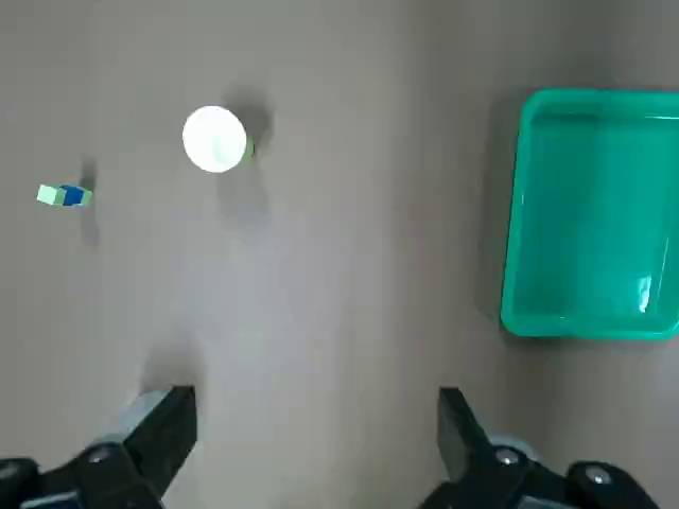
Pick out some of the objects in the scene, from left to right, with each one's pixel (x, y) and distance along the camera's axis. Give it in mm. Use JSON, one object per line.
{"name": "green and blue block", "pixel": [63, 195], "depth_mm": 523}
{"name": "white cup", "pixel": [214, 139], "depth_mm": 481}
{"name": "green plastic tray", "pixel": [593, 242], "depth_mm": 579}

